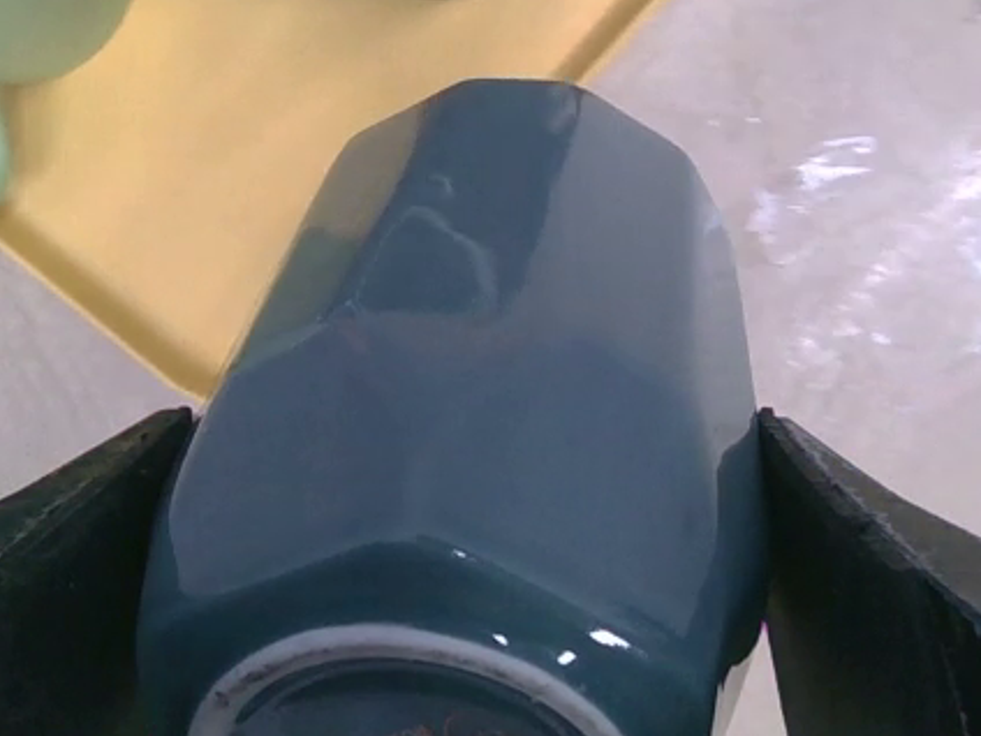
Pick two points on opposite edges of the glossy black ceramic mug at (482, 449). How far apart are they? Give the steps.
Real size ≈ 6.9 cm
Edge pixels: (190, 449), (755, 449)
Size in the image = 755 - 190 = 565 px
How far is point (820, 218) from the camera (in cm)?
30.7
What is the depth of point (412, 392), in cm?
10.1
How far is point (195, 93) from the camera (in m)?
0.29
